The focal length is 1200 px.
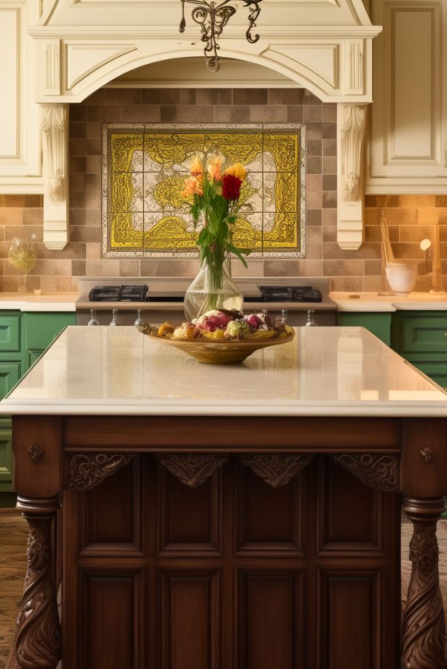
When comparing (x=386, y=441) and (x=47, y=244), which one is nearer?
(x=386, y=441)

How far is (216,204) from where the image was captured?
3441mm

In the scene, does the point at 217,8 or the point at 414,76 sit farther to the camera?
the point at 414,76

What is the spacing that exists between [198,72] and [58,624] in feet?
11.1

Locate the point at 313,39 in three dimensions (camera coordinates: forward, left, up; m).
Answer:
(5.32, -0.41, 1.33)

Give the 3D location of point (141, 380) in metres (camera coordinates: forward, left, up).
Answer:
(3.17, 0.22, -0.12)

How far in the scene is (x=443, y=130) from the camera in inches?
223

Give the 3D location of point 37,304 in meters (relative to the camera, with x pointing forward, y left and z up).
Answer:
(5.41, 0.84, 0.14)

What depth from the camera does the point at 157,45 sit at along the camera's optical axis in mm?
5293

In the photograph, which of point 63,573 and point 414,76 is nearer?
point 63,573

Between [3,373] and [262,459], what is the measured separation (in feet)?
9.03

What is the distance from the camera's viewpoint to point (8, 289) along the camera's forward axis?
5.92m

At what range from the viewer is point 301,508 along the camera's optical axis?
307 centimetres

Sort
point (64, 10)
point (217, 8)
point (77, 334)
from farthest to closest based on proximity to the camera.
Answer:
point (64, 10) > point (77, 334) > point (217, 8)

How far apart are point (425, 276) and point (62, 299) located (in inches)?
72.9

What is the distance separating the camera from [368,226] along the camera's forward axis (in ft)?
19.7

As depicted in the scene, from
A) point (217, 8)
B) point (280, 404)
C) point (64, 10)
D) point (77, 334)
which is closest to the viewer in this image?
point (280, 404)

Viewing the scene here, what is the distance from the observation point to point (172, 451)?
115 inches

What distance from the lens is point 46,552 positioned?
2.95 meters

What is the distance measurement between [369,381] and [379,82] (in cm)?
281

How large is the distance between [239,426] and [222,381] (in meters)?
0.28

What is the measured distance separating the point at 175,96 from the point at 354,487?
3.26 meters

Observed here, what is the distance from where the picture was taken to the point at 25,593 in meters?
2.94
